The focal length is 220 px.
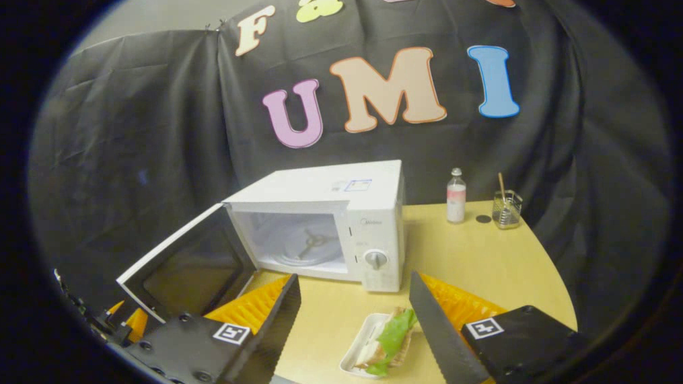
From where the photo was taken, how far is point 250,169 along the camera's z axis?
103.5 cm

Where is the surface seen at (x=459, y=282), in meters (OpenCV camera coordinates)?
(0.257, 0.231, 0.389)

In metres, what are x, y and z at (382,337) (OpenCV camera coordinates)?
(0.046, 0.204, 0.205)

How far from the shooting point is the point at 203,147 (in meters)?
0.897

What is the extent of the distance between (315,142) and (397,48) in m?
0.512

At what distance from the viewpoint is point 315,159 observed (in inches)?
34.13

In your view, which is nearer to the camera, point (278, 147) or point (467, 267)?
point (467, 267)

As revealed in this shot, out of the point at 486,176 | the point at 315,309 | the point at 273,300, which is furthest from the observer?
the point at 486,176

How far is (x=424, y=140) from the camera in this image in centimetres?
68.0

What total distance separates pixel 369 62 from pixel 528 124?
2.006 ft

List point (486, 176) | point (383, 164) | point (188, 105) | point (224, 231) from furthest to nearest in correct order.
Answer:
point (188, 105), point (486, 176), point (383, 164), point (224, 231)

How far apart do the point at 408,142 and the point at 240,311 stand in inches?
28.62

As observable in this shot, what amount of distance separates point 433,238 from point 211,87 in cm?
126.4

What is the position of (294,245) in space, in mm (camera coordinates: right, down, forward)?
(-133, 169, 583)

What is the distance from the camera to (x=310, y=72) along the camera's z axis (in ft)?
2.337

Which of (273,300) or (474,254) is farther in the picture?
(474,254)

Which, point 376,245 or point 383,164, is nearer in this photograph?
point 376,245

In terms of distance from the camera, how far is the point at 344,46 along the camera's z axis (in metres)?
0.622

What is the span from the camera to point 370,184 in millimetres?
427

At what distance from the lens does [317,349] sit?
292 mm

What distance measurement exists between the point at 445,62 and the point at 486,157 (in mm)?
397

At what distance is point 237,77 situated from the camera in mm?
837

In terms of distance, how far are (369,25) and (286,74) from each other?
1.321 feet
